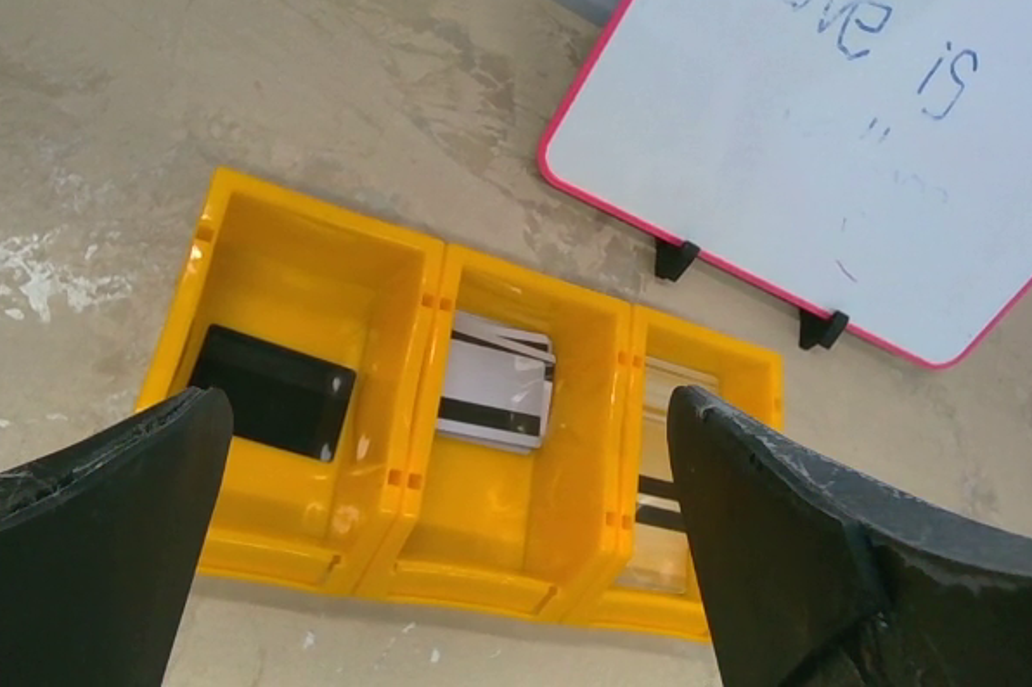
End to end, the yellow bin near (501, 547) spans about 17.8 centimetres.
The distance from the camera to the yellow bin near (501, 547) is 43.8 centimetres.
